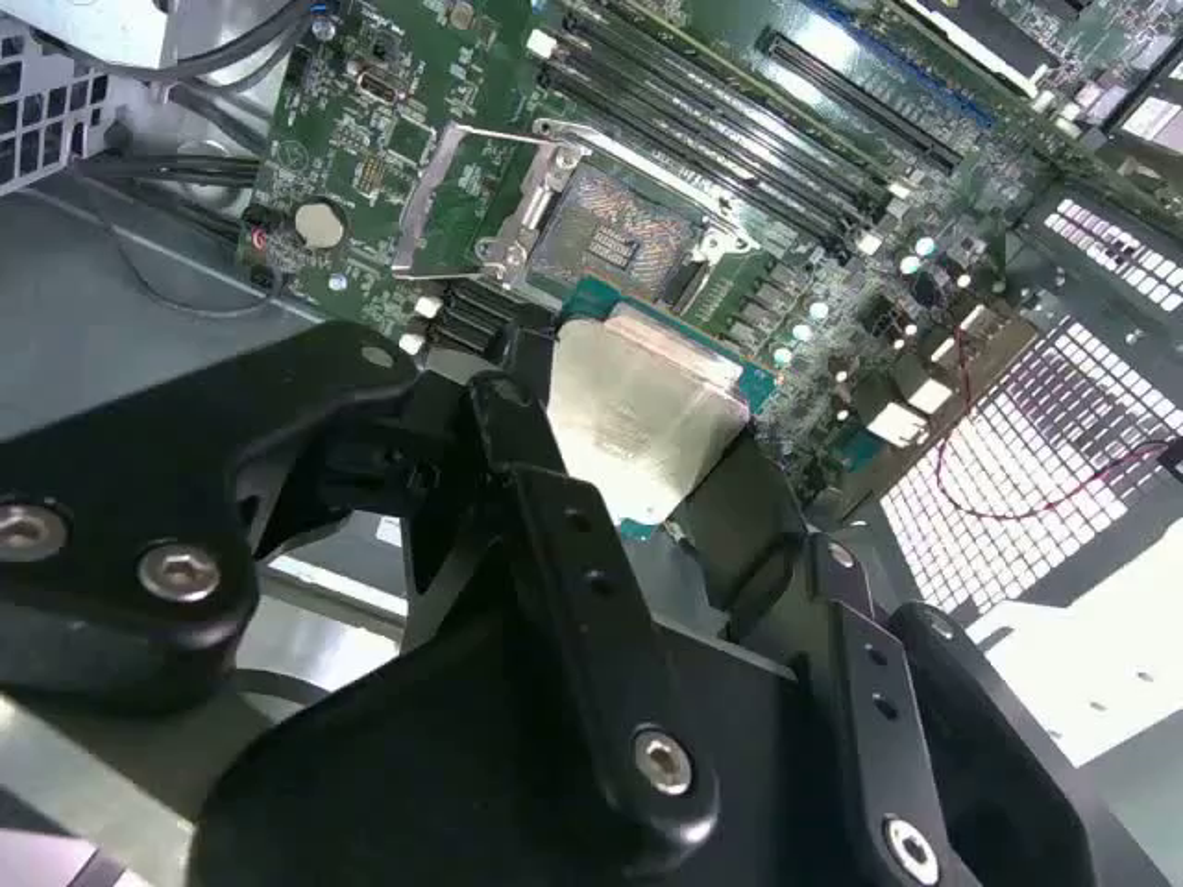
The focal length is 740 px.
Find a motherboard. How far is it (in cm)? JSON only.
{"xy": [799, 183], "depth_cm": 29.6}
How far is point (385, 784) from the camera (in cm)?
5.7
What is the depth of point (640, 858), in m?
0.06
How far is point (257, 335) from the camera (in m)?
0.30
